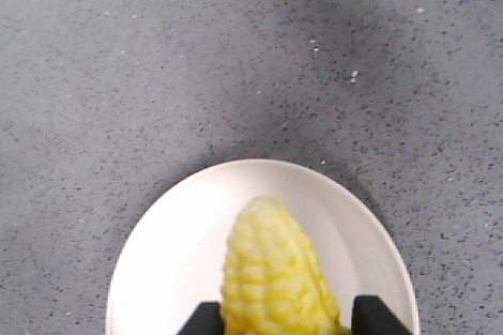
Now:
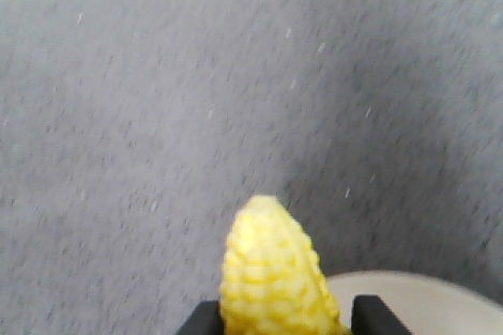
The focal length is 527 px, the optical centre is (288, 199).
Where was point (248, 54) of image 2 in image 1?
[82, 36]
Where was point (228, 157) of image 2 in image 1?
[92, 123]
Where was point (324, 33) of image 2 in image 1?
[134, 1]
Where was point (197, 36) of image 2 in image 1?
[40, 35]
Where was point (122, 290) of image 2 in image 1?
[47, 249]
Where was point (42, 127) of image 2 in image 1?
out of view
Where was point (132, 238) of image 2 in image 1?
[41, 209]
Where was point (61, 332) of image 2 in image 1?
[13, 295]
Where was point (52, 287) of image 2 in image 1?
out of view
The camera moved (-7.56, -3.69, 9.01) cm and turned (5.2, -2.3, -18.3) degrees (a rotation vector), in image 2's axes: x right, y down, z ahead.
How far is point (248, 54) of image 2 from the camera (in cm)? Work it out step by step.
Same point in image 1: (82, 36)
Lens distortion: small
Without the rotation = (82, 36) rotated by (-5.2, 2.3, 18.3) degrees = (162, 38)
Parallax in x = 162 - 248 = -86 px
Pixels from centre = 162 - 288 = -126 px
Depth = (focal length * move right - pixels from centre * move ahead) / parallax = (527 * (-7.56) - (-126) * 9.01) / (-86) = (-3984.12 - (-1135.26)) / (-86) = -2848.86 / (-86) = 33.1 cm
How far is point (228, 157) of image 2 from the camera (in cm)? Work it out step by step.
Same point in image 1: (92, 123)
Lens distortion: small
Without the rotation = (92, 123) rotated by (-5.2, 2.3, 18.3) degrees = (143, 119)
Parallax in x = 143 - 228 = -85 px
Pixels from centre = 143 - 288 = -145 px
Depth = (focal length * move right - pixels from centre * move ahead) / parallax = (527 * (-7.56) - (-145) * 9.01) / (-85) = (-3984.12 - (-1306.45)) / (-85) = -2677.67 / (-85) = 31.5 cm
